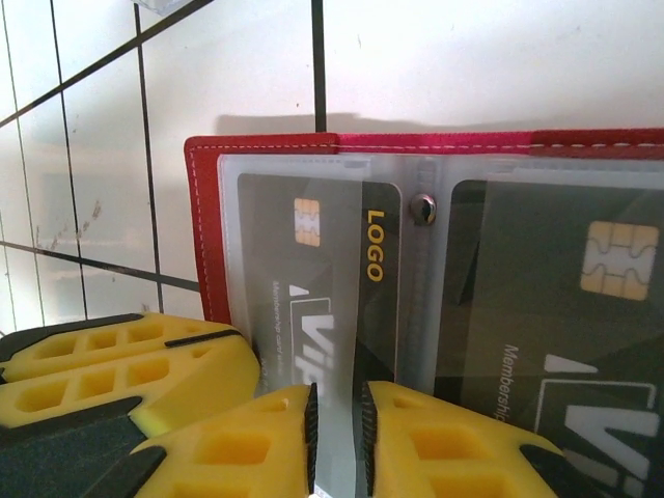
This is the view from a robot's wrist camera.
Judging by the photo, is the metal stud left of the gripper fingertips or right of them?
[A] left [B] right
B
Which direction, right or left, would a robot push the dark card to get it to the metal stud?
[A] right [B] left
A
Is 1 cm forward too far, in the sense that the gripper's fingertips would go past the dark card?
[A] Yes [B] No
B
